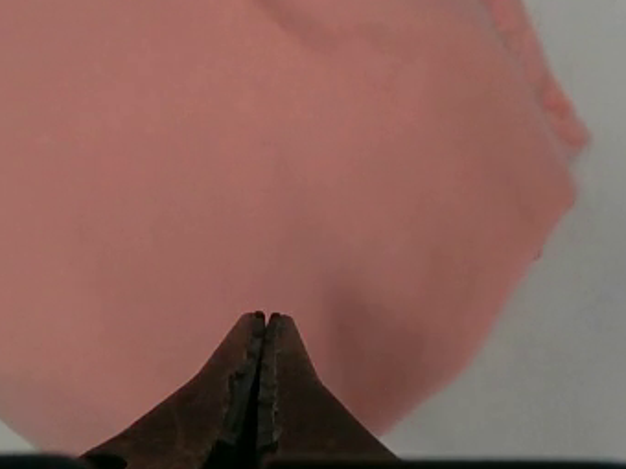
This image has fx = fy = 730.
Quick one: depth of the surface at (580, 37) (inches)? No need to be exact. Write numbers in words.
Eleven inches.
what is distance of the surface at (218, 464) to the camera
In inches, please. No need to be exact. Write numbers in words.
Three inches.
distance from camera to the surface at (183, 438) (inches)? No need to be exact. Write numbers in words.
Three inches.
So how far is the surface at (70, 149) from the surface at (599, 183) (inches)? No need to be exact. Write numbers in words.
Eight inches.
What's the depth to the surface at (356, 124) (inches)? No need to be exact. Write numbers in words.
Nine inches.
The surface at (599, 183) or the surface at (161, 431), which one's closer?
The surface at (161, 431).
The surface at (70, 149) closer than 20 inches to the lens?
Yes.
